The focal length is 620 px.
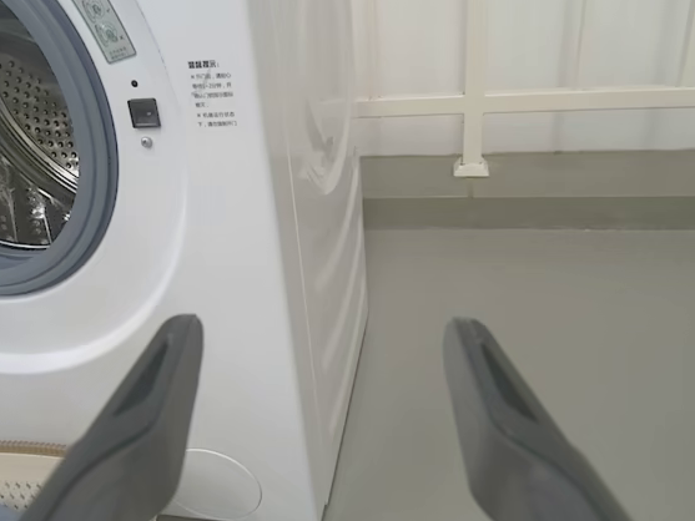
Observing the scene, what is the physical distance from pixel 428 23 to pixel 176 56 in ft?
3.199

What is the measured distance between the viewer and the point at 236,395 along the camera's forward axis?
1.815 feet

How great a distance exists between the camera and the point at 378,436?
30.87 inches

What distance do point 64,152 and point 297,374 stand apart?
551 mm

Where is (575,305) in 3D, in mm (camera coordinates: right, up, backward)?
(366, -74, -1019)

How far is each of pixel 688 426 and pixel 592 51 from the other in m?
0.808

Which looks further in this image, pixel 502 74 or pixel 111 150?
pixel 502 74

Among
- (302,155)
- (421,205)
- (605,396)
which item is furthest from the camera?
(421,205)

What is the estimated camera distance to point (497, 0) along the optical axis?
1.268 metres

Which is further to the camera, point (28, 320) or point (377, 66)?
point (377, 66)

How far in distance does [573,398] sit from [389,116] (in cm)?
74.6

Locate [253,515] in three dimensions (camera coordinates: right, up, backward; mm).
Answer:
(-100, -270, -634)

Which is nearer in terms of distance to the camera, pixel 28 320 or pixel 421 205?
pixel 28 320

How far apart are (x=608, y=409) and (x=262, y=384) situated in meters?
0.493

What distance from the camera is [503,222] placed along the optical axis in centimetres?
128.4

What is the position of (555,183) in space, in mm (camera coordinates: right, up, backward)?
(422, 158, -1296)

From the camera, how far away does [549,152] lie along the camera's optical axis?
146.0cm

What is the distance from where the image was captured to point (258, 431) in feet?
1.876

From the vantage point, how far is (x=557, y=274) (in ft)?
3.642

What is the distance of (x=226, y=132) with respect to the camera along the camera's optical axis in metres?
0.434

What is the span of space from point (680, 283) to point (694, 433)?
1.210 feet

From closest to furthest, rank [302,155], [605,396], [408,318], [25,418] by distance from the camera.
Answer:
[302,155] < [25,418] < [605,396] < [408,318]

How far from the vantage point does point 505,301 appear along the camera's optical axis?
1.046 m
